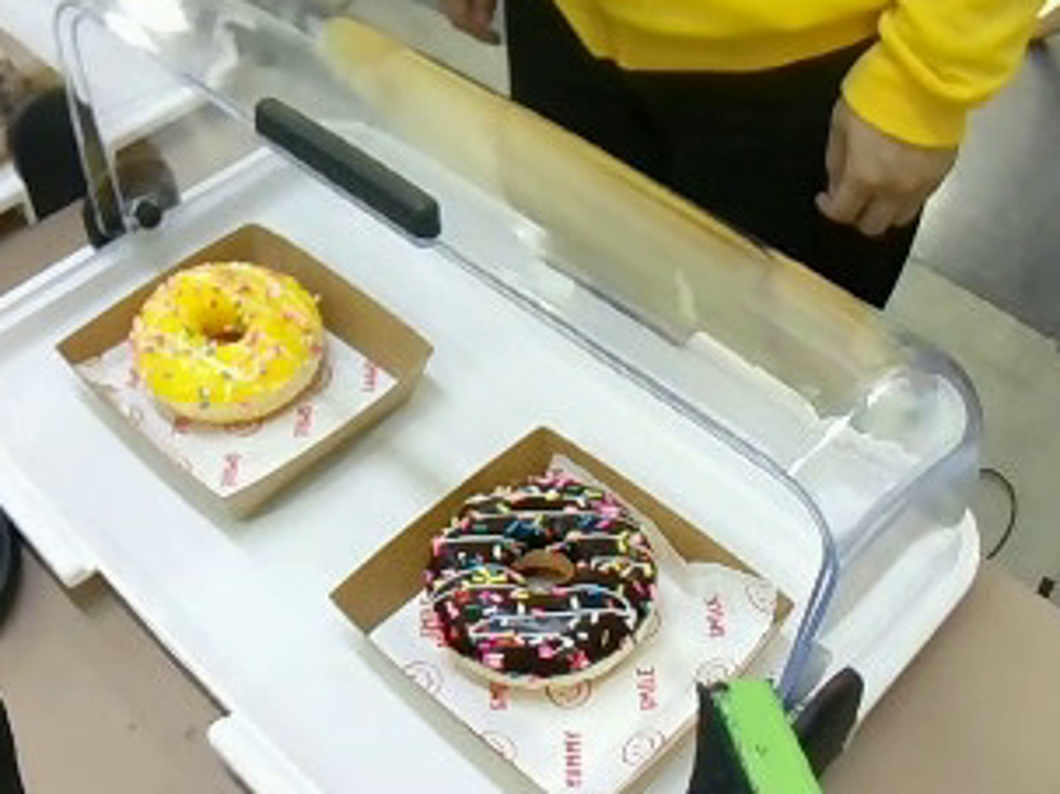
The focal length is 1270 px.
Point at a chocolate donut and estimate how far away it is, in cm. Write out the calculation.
Position in the image: (540, 571)
Opposite edges: (436, 614), (650, 547)
Size in pixels = √((650 − 436)² + (614 − 547)²) = 224 px
Real size ≈ 9.0 cm
Depth = focal length × real size ÷ size in pixels = 1270 × 9.0 ÷ 224 = 51.0 cm
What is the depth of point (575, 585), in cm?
48.9
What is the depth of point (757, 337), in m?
0.392
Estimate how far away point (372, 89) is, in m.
0.496
